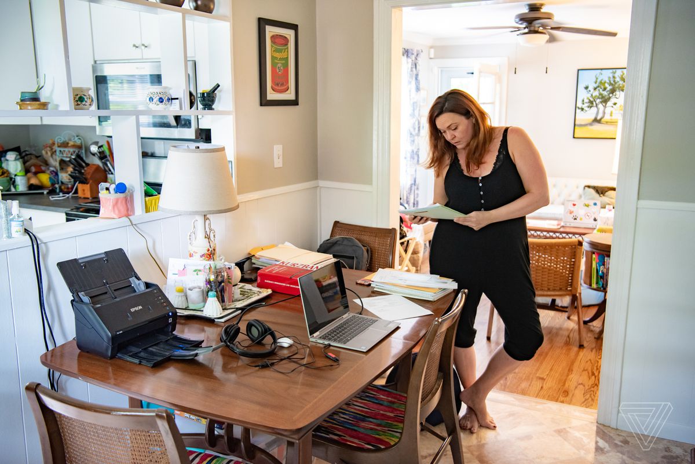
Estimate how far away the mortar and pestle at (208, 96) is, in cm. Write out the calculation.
Endpoints: (216, 83), (208, 110)
True size ≈ 12.6 cm
Apparent size = √((216 − 208)² + (110 − 83)²) = 28 px
Focal length ≈ 590 px
Depth = focal length × true size ÷ apparent size = 590 × 12.6 ÷ 28 = 265.5 cm
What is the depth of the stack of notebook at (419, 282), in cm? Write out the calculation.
Endpoints: (371, 277), (455, 289)
True size ≈ 35.0 cm
Apparent size = √((455 − 371)² + (289 − 277)²) = 85 px
Depth = focal length × true size ÷ apparent size = 590 × 35.0 ÷ 85 = 242.9 cm
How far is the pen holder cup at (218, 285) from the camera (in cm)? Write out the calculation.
Endpoints: (219, 261), (223, 308)
True size ≈ 17.2 cm
Apparent size = √((223 − 219)² + (308 − 261)²) = 47 px
Depth = focal length × true size ÷ apparent size = 590 × 17.2 ÷ 47 = 215.9 cm
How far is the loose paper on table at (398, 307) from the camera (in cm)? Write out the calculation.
Endpoints: (353, 299), (432, 314)
True size ≈ 30.2 cm
Apparent size = √((432 − 353)² + (314 − 299)²) = 80 px
Depth = focal length × true size ÷ apparent size = 590 × 30.2 ÷ 80 = 222.7 cm
